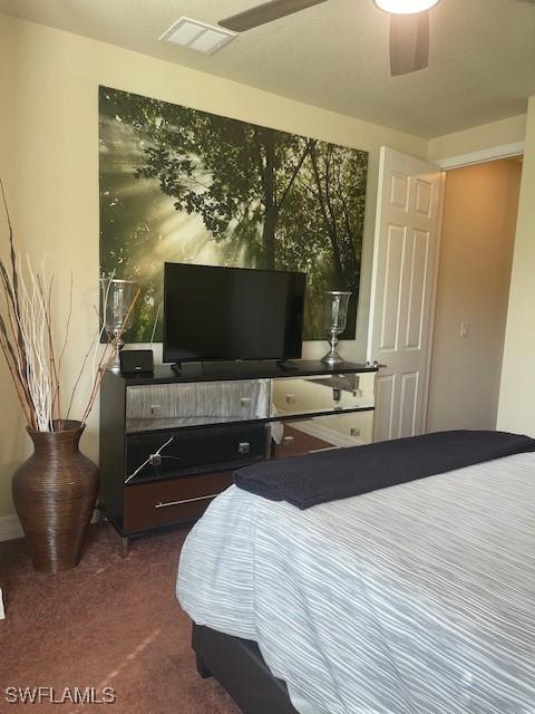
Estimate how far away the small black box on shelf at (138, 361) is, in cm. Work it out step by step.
Opposite edges: (119, 362), (154, 362)
Actual size ≈ 17.4 cm
Apparent size = 154 - 119 = 35 px
Focal length ≈ 530 px
Distance = focal length · actual size / apparent size = 530 · 17.4 / 35 = 263.5 cm
